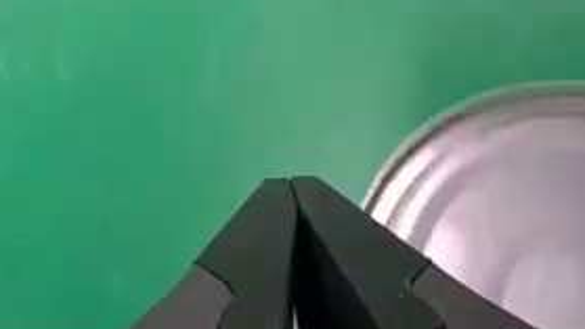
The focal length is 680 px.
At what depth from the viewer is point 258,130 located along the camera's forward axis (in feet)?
0.465

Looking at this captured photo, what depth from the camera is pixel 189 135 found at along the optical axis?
0.142 m

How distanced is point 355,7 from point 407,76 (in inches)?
0.88

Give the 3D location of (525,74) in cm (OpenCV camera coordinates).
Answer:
(4.9, -1.9, 14.7)

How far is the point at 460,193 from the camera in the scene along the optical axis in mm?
130

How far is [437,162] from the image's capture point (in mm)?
133

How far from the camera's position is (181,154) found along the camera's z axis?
5.52 inches

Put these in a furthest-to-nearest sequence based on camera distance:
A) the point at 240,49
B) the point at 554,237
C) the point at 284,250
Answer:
1. the point at 240,49
2. the point at 554,237
3. the point at 284,250

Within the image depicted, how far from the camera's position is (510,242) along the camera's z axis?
12.6 centimetres

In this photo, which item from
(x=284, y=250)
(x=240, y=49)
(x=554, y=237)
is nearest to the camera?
(x=284, y=250)

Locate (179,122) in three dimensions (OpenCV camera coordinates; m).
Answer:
(-0.024, -0.009, 0.143)

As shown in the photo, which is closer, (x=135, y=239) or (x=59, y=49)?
(x=135, y=239)

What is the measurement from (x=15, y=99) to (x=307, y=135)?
0.214 feet

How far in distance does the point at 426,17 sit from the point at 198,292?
0.345 feet

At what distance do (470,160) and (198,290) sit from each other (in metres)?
0.078

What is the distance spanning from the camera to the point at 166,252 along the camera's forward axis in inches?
5.14

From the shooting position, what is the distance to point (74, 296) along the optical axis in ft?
0.423

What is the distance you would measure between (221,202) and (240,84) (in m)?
0.027

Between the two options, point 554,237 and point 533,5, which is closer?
point 554,237

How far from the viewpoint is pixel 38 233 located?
135 mm

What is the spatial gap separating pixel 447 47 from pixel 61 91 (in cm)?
8.6

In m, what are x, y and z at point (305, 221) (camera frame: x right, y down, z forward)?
(0.001, 0.007, 0.090)

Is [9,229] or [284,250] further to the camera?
[9,229]
